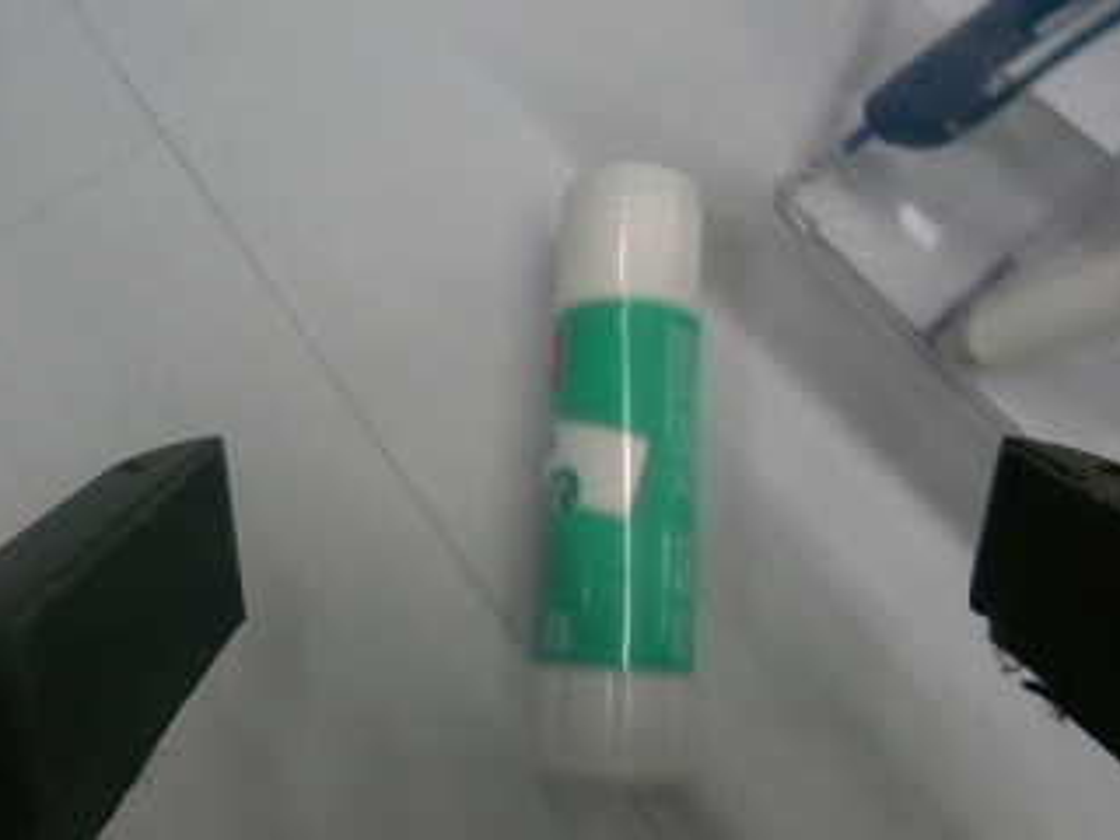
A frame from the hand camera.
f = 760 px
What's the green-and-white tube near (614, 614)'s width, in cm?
2.2 centimeters
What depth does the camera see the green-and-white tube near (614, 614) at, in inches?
About 4.3 inches.
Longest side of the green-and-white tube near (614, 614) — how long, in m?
Roughly 0.096 meters.
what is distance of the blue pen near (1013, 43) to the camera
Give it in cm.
The camera is 11.4 centimeters from the blue pen near (1013, 43).
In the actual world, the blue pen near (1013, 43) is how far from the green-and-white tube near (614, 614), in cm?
approx 10.5 centimeters
